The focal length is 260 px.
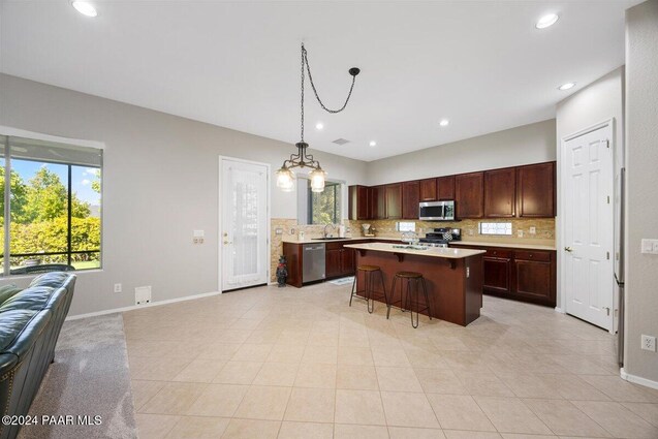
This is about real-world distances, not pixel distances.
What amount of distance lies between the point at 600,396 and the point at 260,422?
2.47 meters

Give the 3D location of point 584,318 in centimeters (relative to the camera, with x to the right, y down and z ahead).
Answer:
(331, 129, 338)

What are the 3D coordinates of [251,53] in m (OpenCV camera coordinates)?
(-0.80, -1.72, 2.69)

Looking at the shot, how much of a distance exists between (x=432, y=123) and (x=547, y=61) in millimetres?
1851

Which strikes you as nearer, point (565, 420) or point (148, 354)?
point (565, 420)

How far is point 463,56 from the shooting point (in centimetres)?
275

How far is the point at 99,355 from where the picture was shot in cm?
252

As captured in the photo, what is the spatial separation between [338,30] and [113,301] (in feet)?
14.5

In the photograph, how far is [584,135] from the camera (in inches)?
134

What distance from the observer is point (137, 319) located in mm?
3445

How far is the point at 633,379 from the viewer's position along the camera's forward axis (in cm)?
211

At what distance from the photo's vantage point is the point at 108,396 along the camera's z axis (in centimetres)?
195

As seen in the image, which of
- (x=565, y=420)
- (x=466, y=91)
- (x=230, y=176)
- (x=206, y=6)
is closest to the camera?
(x=565, y=420)

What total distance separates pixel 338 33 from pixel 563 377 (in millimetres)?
3569

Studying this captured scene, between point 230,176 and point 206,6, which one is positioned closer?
point 206,6

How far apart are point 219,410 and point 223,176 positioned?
3.79 m

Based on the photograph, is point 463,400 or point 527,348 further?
point 527,348

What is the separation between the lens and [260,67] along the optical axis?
294 cm

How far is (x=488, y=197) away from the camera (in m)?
4.97

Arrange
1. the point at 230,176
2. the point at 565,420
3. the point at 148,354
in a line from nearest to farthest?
the point at 565,420, the point at 148,354, the point at 230,176

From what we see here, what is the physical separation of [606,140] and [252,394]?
460 cm

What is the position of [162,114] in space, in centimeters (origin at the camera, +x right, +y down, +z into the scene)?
(-262, -166, 411)

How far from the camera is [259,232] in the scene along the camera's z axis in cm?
523
